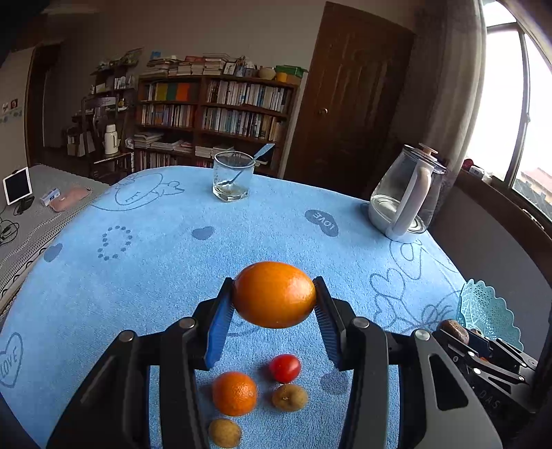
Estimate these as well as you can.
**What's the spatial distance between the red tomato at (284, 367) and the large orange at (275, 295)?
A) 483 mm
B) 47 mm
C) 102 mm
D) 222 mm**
C)

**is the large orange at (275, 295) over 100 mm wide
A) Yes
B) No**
B)

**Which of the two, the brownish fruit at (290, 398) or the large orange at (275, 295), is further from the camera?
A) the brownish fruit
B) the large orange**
A)

